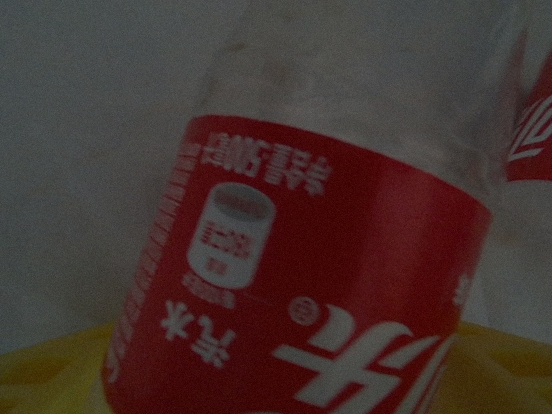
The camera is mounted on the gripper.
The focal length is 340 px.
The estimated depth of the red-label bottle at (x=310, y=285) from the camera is 5.1 cm.
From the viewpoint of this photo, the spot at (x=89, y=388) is 6.3 cm away.
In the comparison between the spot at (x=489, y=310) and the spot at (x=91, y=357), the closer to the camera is the spot at (x=91, y=357).
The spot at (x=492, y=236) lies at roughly 11.7 cm from the camera.
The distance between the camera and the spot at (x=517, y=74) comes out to 12.4 cm.
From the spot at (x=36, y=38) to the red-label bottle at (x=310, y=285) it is 9.3 cm.
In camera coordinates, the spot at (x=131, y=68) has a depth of 9.1 cm.
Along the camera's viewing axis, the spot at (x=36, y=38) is 8.6 cm out.
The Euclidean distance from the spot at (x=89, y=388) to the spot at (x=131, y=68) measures 7.7 cm.
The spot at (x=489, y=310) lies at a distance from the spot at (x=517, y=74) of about 8.7 cm.
